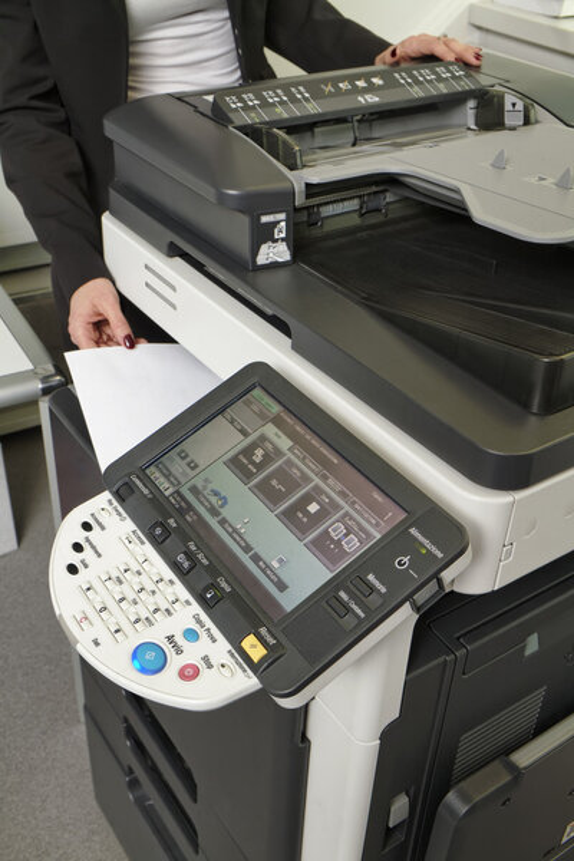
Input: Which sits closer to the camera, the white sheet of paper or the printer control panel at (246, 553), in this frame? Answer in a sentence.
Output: The nearer to the camera, of the white sheet of paper and the printer control panel at (246, 553), is the printer control panel.
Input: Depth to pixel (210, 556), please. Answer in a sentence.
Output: From the viewpoint of this photo, pixel (210, 556) is 3.9 feet away.
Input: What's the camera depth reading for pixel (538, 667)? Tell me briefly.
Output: The depth of pixel (538, 667) is 4.3 feet.
